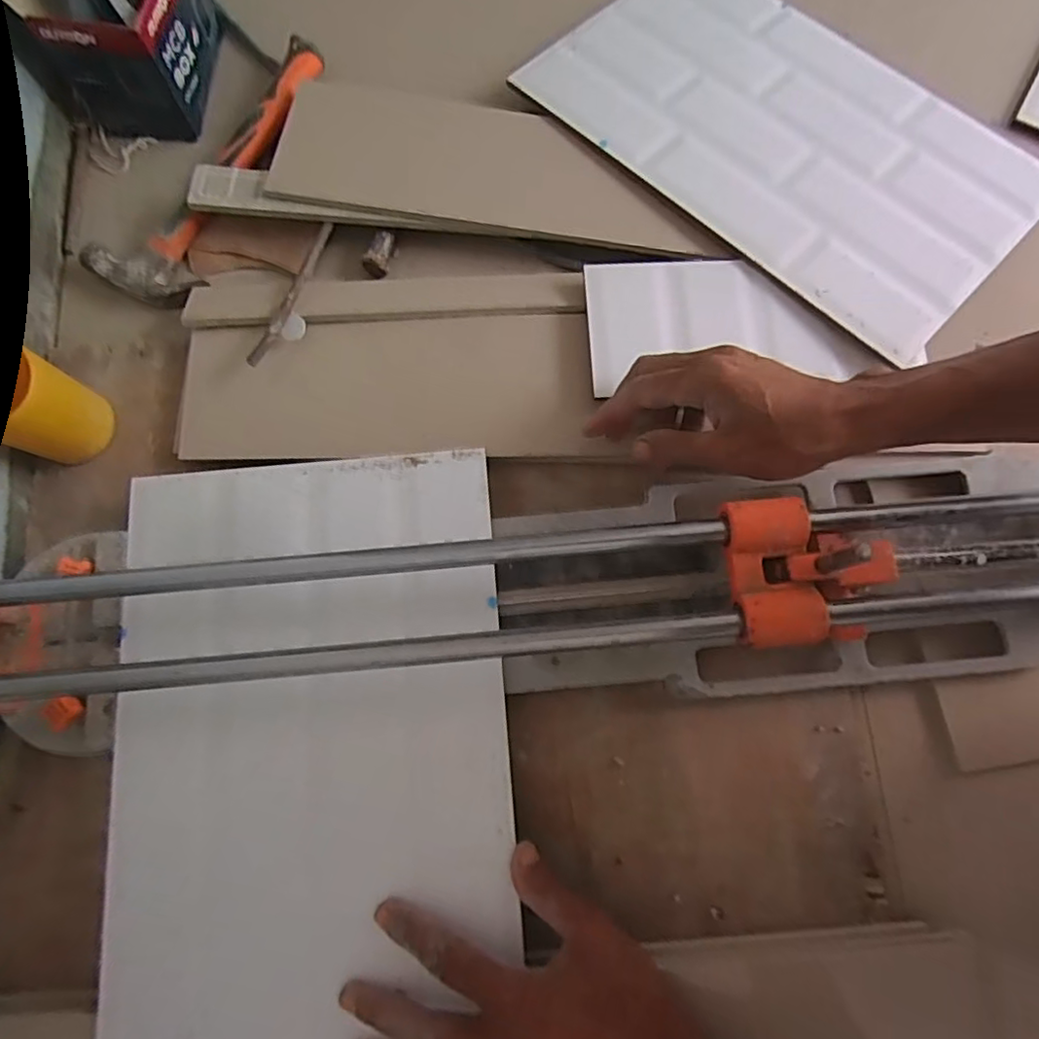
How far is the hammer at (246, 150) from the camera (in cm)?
51.1
